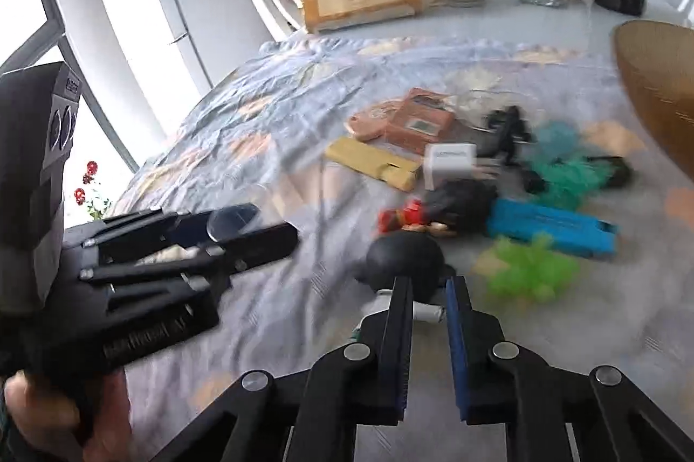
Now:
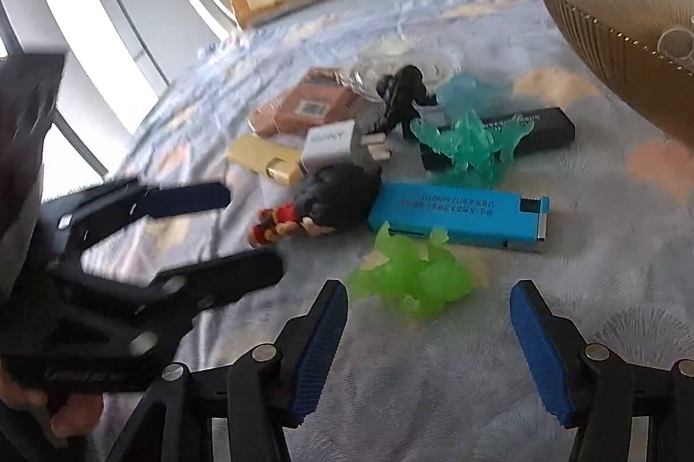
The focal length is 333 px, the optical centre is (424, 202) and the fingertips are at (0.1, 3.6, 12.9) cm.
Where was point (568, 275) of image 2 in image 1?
[629, 279]
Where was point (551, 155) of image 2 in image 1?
[612, 192]
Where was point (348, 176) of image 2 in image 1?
[475, 192]
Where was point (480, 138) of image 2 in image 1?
[585, 175]
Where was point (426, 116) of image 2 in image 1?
[524, 149]
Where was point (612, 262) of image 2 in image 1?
[658, 273]
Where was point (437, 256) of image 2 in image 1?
[547, 257]
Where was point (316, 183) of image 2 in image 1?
[452, 196]
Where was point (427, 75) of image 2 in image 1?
[524, 115]
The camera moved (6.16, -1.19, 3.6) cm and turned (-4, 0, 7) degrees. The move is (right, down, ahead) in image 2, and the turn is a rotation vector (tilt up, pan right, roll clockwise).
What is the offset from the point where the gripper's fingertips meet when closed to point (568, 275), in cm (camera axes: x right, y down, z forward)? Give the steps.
Same point in image 1: (629, 279)
Lens distortion: too large to triangulate
Estimated depth ≈ 12.6 cm
Right of the camera ≈ 5.9 cm
Down from the camera ≈ 3.0 cm
From the fingertips = (right, down, depth) - fingertips = (5.9, 3.0, 12.6) - (0.1, 3.6, 12.9) = (5.8, -0.6, -0.3) cm
Would closing now pinch that exact spot? no
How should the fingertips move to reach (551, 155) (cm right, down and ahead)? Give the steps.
Same point in image 1: (612, 192)
Lens distortion: too large to triangulate
Estimated depth ≈ 16.3 cm
Right of the camera ≈ 6.6 cm
Down from the camera ≈ -2.4 cm
From the fingertips = (right, down, depth) - fingertips = (6.6, -2.4, 16.3) - (0.1, 3.6, 12.9) = (6.5, -6.0, 3.4) cm
Would closing now pinch that exact spot? no
